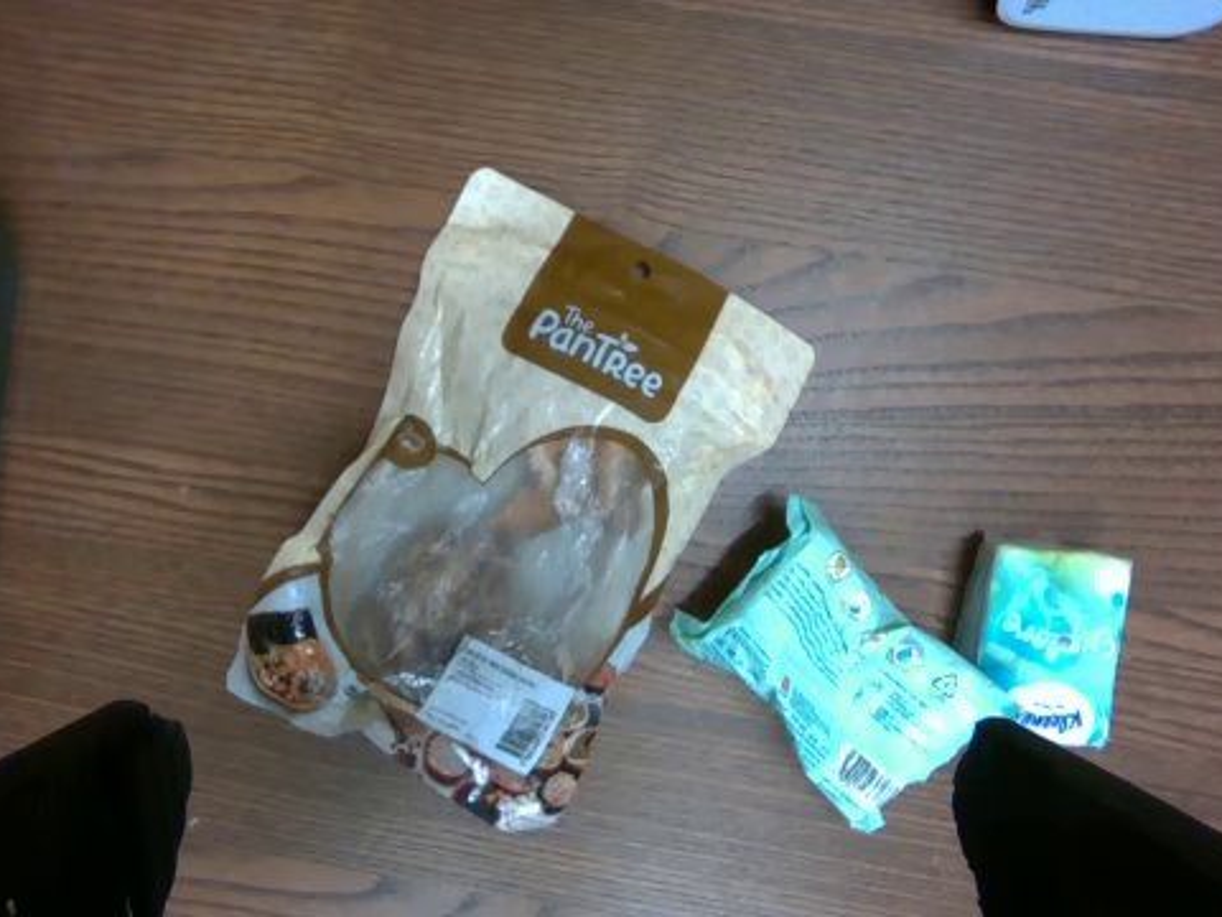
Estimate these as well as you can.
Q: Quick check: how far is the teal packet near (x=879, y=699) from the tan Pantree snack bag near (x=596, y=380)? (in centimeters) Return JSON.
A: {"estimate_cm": 16.0}
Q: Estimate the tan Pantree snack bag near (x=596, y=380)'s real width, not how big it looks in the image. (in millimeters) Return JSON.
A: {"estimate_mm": 129}
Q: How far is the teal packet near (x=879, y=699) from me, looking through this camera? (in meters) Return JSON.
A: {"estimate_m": 0.310}
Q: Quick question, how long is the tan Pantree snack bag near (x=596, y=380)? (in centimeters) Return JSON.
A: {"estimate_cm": 21.7}
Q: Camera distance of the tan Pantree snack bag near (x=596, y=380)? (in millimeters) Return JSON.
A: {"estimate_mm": 305}
